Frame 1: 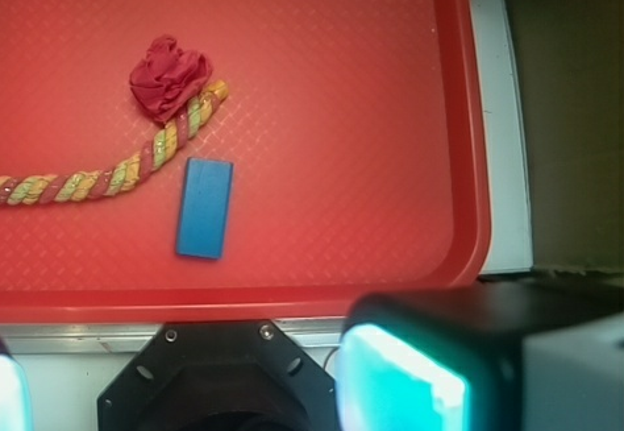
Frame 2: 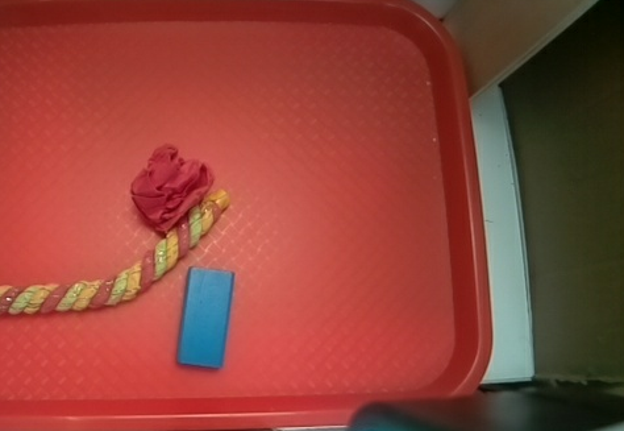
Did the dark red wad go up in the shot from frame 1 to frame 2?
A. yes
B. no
B

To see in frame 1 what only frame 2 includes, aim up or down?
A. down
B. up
B

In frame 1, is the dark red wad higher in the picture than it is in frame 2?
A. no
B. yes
B

